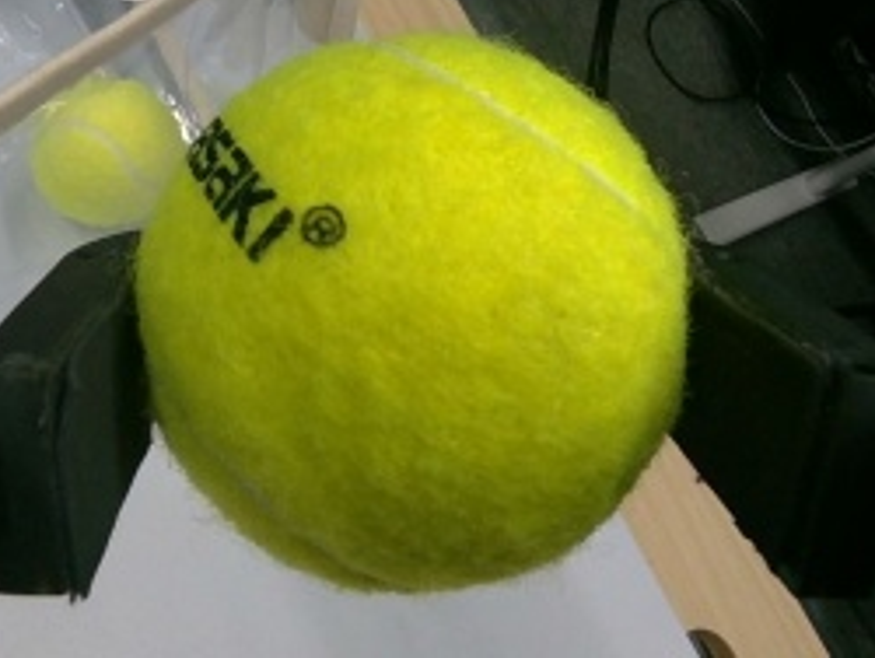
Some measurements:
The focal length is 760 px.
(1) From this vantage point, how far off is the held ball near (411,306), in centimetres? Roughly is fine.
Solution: Somewhere near 7 cm.
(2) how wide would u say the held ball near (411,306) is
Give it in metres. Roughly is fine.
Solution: 0.06 m or so.
